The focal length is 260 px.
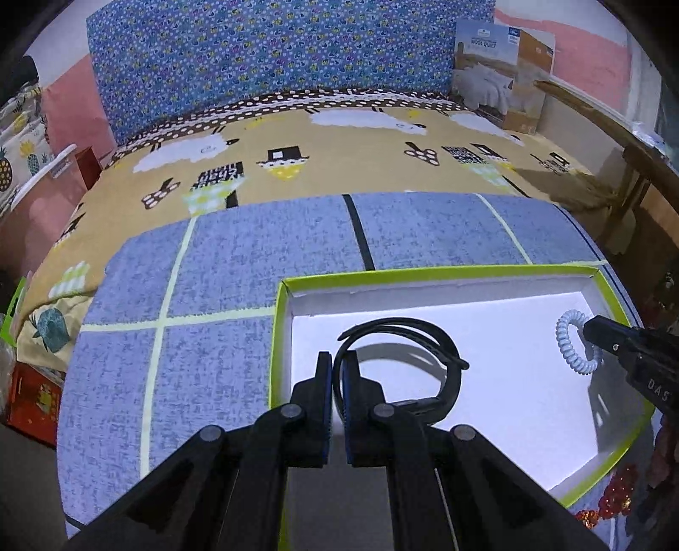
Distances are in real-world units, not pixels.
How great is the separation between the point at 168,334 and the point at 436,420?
17.4cm

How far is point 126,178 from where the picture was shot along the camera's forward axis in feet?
1.616

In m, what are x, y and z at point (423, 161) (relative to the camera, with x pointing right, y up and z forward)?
(0.180, 0.267, 0.468)

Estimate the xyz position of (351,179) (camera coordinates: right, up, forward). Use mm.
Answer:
(26, 186, 406)

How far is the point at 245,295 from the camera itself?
175 millimetres

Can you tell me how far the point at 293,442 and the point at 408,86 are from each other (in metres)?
1.408

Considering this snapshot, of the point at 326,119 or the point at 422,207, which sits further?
the point at 326,119

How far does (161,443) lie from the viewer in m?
0.108

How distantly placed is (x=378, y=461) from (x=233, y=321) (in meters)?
0.131

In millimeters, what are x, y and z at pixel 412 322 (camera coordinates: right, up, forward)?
(42, -17, 140)

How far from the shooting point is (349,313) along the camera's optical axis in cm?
16.2

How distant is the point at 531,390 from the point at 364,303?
127 millimetres

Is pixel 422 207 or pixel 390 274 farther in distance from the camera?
pixel 422 207

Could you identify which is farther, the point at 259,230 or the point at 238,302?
the point at 259,230

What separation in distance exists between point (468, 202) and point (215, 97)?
1.128 meters

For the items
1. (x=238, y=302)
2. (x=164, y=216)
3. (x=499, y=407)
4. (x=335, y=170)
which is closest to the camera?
(x=499, y=407)

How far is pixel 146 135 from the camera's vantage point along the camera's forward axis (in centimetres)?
73.4

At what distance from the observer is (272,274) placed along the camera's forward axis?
185 mm

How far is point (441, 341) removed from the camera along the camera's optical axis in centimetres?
13.2

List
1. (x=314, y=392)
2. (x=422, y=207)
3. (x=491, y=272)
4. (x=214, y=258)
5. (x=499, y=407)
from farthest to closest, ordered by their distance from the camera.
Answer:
(x=422, y=207)
(x=214, y=258)
(x=491, y=272)
(x=499, y=407)
(x=314, y=392)

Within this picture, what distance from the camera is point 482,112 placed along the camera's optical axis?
0.838 meters

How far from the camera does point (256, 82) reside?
2.636 ft

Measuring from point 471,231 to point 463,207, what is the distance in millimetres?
39
